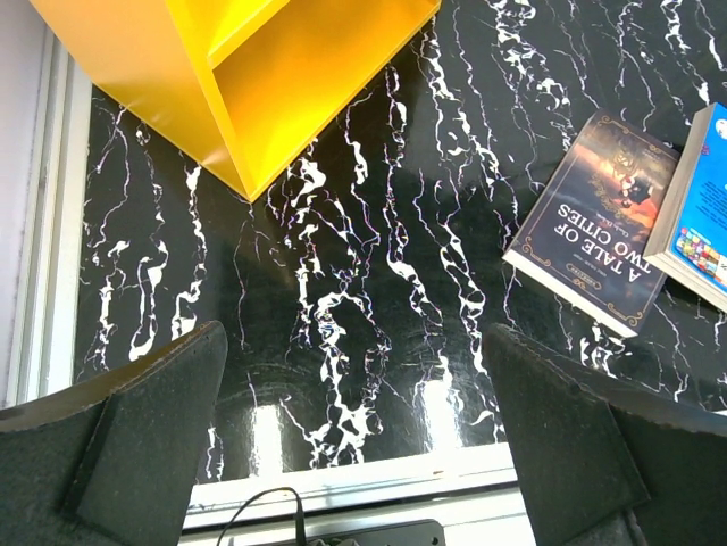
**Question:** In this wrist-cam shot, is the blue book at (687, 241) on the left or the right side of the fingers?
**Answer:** right

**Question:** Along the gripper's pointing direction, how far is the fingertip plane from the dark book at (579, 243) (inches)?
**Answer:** 8.9 in

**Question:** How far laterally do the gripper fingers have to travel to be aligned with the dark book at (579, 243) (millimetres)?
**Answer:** 213 mm right

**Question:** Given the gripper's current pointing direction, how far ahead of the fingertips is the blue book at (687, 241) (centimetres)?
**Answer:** 21.4 cm

